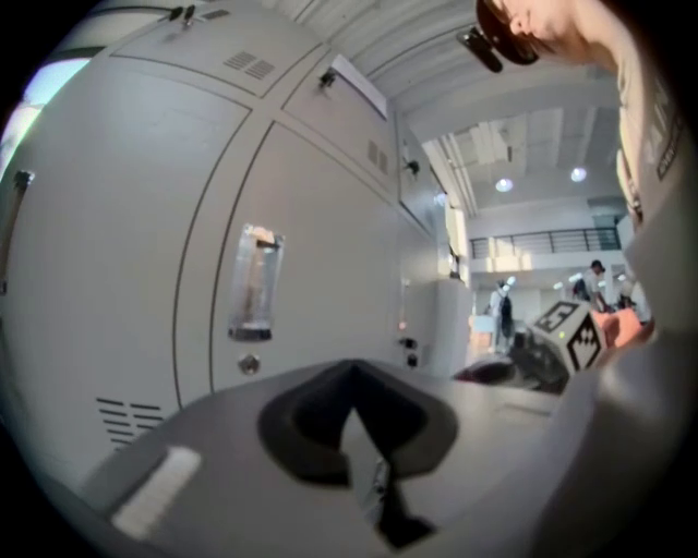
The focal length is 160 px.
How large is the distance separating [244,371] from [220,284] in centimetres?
8.4

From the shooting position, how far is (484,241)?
5.169 meters

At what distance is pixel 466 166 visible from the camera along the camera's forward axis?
150.95 inches

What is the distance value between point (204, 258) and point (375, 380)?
0.523ft

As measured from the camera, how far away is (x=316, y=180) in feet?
0.646

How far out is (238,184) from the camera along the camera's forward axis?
0.425 ft

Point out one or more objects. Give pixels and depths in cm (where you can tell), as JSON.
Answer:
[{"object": "handle", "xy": [255, 282], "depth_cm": 14.4}, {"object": "locker door", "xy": [130, 271]}, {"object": "hall", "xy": [545, 207]}]

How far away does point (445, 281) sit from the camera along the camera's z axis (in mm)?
550

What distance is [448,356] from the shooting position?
19.54 inches

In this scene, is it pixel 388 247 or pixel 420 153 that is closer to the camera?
pixel 388 247

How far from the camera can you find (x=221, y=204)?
121 mm

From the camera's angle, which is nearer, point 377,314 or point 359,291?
point 359,291

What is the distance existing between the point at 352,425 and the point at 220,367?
0.740ft

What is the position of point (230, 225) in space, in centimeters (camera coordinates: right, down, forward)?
(-11.0, -5.0, 12.7)

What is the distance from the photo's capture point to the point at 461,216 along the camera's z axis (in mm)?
5129

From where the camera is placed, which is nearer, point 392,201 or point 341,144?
point 341,144

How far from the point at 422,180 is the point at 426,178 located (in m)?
0.082

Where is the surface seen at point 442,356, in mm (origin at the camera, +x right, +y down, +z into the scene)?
(324, 275, 507)
